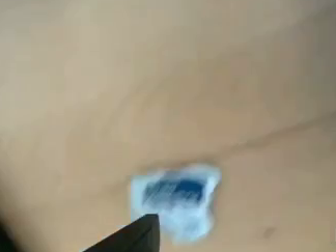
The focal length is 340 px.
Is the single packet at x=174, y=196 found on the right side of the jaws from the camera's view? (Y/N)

N

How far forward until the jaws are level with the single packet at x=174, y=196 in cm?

That'd be 7.5 centimetres.

